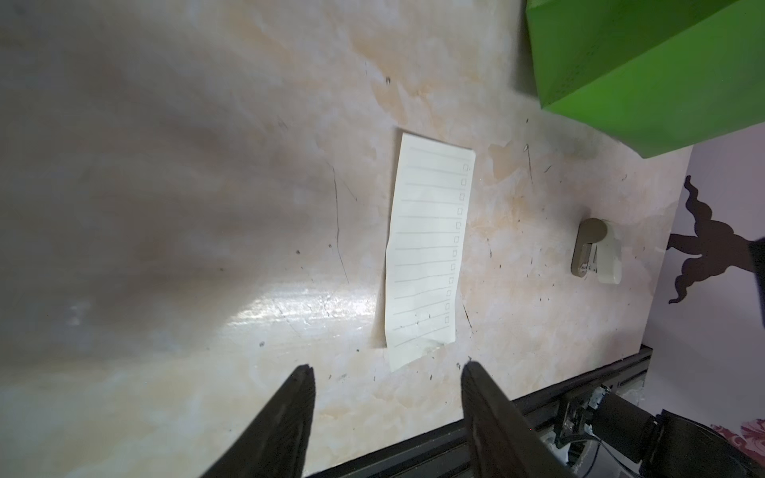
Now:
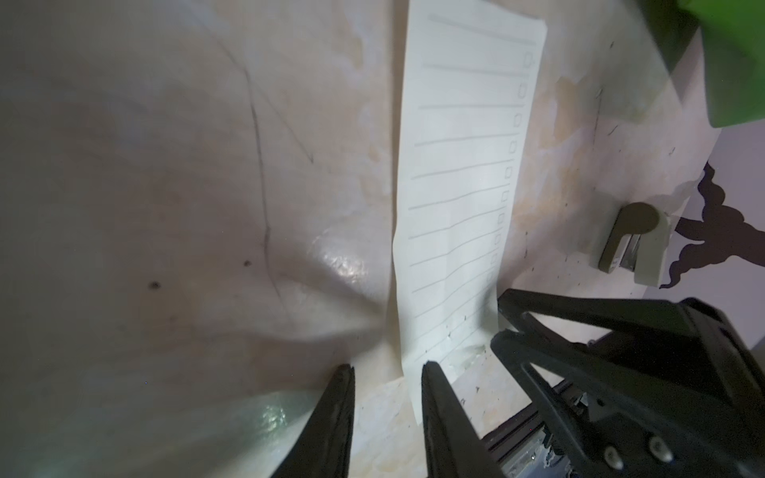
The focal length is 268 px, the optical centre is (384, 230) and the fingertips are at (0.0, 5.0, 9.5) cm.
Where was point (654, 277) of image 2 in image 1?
[611, 276]
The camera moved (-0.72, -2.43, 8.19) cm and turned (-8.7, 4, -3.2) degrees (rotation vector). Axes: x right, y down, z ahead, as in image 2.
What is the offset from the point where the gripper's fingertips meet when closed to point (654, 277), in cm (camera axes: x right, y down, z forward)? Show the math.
Match in image 1: (611, 276)
Lens distortion: small
Corrected for the turn = (611, 276) rotated by (8.7, -4, 3.2) degrees = (576, 245)
Disparity in x = 576 - 654 = -78 px
Pixels from centre = 576 - 384 = 192 px
Depth = (focal length * move right - pixels from centre * move ahead) / disparity = (268 * (-0.72) - 192 * 8.19) / (-78) = (-192.96 - 1572.48) / (-78) = -1765.44 / (-78) = 22.6 cm
Right of the camera: about 22.9 cm
Down from the camera: about 3.7 cm
From the fingertips = (right, down, depth) - fingertips = (22.9, 3.7, 22.6) - (0.0, 5.0, 9.5) = (22.9, -1.3, 13.1) cm
Between the fingers? no
